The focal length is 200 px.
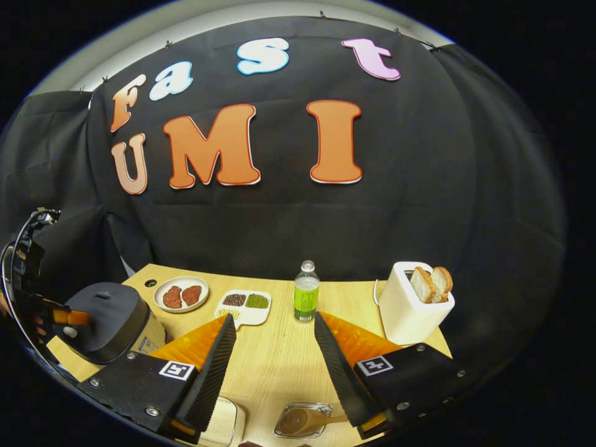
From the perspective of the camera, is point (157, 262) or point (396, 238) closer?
point (396, 238)

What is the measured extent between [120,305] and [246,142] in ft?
1.878

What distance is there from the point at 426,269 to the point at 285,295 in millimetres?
418

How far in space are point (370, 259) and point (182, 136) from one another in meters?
0.806

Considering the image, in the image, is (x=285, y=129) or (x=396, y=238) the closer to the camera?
(x=285, y=129)

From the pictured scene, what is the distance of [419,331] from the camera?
0.981 ft

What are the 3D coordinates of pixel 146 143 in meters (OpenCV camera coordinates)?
(-0.556, -0.358, 0.524)

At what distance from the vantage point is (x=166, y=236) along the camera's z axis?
2.278 ft

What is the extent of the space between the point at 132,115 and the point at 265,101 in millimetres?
558

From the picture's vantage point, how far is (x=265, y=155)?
0.552 metres

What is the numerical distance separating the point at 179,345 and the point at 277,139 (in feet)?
1.899

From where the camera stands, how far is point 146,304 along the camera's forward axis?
0.899 ft

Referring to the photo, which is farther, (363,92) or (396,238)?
(396,238)

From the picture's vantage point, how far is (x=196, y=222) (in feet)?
2.152

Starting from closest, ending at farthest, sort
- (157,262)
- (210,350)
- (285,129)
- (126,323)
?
1. (210,350)
2. (126,323)
3. (285,129)
4. (157,262)

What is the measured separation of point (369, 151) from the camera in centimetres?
52.6

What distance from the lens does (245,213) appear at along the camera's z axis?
2.059ft

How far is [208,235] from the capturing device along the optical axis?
670 millimetres

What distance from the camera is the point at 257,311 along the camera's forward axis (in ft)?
1.582

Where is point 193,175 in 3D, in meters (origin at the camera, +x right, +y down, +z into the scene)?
(-0.349, -0.190, 0.587)

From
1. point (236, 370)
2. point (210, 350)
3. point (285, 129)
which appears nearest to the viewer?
point (210, 350)

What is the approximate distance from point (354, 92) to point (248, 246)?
682 millimetres

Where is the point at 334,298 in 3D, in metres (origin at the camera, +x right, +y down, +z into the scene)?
(0.117, 0.256, 0.560)
